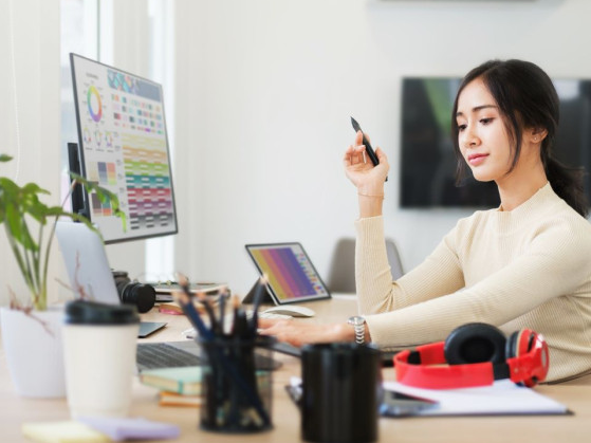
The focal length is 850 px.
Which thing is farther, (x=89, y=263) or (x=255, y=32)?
(x=255, y=32)

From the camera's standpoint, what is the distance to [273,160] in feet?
14.9

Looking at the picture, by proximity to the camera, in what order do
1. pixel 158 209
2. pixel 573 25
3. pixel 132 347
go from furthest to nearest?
pixel 573 25
pixel 158 209
pixel 132 347

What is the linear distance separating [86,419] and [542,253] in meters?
0.92

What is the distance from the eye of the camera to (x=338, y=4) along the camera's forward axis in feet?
14.7

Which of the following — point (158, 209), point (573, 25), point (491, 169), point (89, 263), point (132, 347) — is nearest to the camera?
point (132, 347)

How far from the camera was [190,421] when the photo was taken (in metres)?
0.92

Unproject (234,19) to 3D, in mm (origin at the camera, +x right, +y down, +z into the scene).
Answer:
(-325, -1071, 4538)

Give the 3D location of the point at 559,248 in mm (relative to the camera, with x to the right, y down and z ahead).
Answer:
(472, 49, 1513)

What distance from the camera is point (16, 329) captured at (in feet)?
3.35

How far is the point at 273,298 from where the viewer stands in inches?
85.9

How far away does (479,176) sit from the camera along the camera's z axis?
183 cm

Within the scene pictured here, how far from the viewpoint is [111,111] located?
6.37 ft

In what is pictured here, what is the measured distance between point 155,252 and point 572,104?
7.46ft

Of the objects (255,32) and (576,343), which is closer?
(576,343)

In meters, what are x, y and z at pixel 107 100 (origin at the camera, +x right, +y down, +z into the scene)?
(-0.42, -0.27, 1.92)

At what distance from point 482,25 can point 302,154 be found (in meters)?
1.16

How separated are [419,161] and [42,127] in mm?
2686

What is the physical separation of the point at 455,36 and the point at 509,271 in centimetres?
323

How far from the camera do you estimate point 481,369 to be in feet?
3.61

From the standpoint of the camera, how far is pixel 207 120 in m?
4.56

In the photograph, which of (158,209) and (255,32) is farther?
(255,32)

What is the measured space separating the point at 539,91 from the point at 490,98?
11 centimetres
